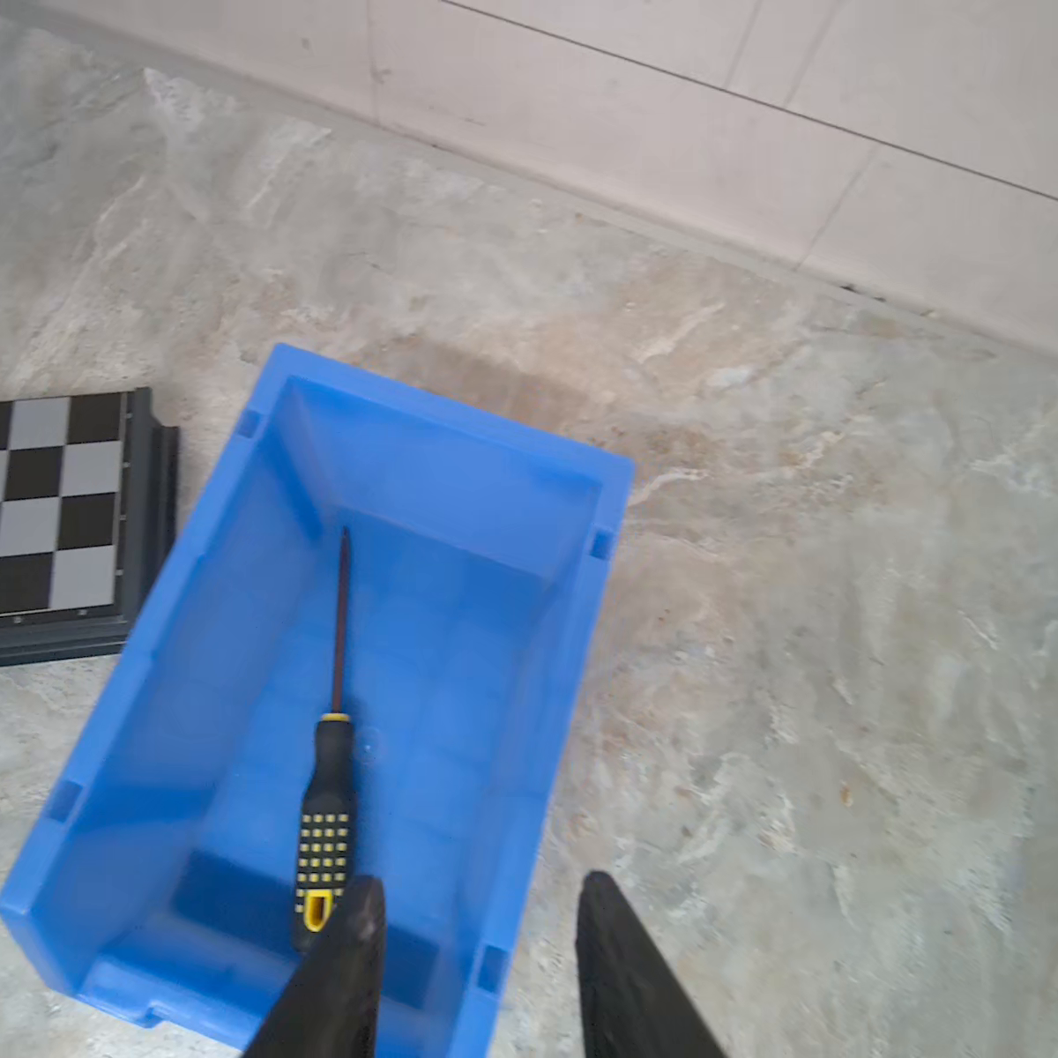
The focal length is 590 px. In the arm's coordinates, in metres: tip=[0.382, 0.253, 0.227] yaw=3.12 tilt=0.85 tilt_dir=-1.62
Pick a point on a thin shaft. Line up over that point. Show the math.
Thin shaft: at (345, 531)
Where the gripper would land: (470, 831)
Offset right in the picture ≈ -0.072 m
Offset up in the picture ≈ 0.140 m
Picture right, in the arm's axes = (cos(yaw), sin(yaw)) = (cos(3.12), sin(3.12)) = (-1.000, 0.022)
Picture up, in the arm's axes = (-sin(yaw), cos(yaw)) = (-0.022, -1.000)
Move = offset right × picture right + offset up × picture up = -0.072 × (-1.000, 0.022) + 0.140 × (-0.022, -1.000) = (0.069, -0.142) m
New position = tip + move = (0.382, 0.253) + (0.069, -0.142) = (0.451, 0.111) m
Length of the move = √(0.069² + (-0.142)²) = 0.158 m
Already lined up (within 0.02 m)? 0.158 ≥ 0.02, so no
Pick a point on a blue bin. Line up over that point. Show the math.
Blue bin: at (145, 901)
Where the gripper would land: (470, 831)
Offset right in the picture ≈ -0.136 m
Offset up in the picture ≈ -0.026 m
Picture right, in the arm's axes = (cos(yaw), sin(yaw)) = (cos(3.12), sin(3.12)) = (-1.000, 0.022)
Picture up, in the arm's axes = (-sin(yaw), cos(yaw)) = (-0.022, -1.000)
Move = offset right × picture right + offset up × picture up = -0.136 × (-1.000, 0.022) + (-0.026) × (-0.022, -1.000) = (0.137, 0.023) m
New position = tip + move = (0.382, 0.253) + (0.137, 0.023) = (0.519, 0.276) m
Length of the move = √(0.137² + 0.023²) = 0.139 m
Already lined up (within 0.02 m)? 0.139 ≥ 0.02, so no
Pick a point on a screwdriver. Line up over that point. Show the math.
Screwdriver: at (327, 806)
Where the gripper would land: (470, 831)
Offset right in the picture ≈ -0.064 m
Offset up in the picture ≈ 0.010 m
Picture right, in the arm's axes = (cos(yaw), sin(yaw)) = (cos(3.12), sin(3.12)) = (-1.000, 0.022)
Picture up, in the arm's axes = (-sin(yaw), cos(yaw)) = (-0.022, -1.000)
Move = offset right × picture right + offset up × picture up = -0.064 × (-1.000, 0.022) + 0.010 × (-0.022, -1.000) = (0.064, -0.011) m
New position = tip + move = (0.382, 0.253) + (0.064, -0.011) = (0.446, 0.242) m
Length of the move = √(0.064² + (-0.011)²) = 0.065 m
Already lined up (within 0.02 m)? 0.065 ≥ 0.02, so no
